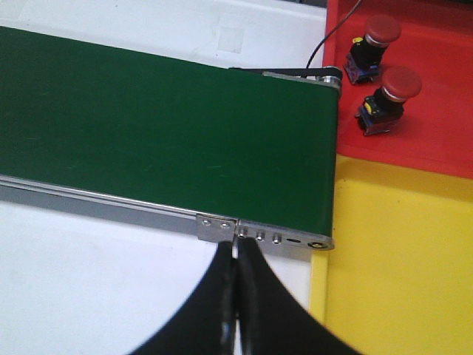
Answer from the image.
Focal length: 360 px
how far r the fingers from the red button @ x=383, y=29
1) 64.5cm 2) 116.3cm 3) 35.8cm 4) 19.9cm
3

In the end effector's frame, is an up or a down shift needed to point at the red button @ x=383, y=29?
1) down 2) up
2

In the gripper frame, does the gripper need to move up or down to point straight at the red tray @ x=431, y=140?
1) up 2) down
2

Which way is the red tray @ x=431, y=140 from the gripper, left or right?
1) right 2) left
1

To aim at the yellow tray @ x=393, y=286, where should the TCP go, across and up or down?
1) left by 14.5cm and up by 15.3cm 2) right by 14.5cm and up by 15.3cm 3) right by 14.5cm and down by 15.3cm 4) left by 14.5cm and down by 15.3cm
3

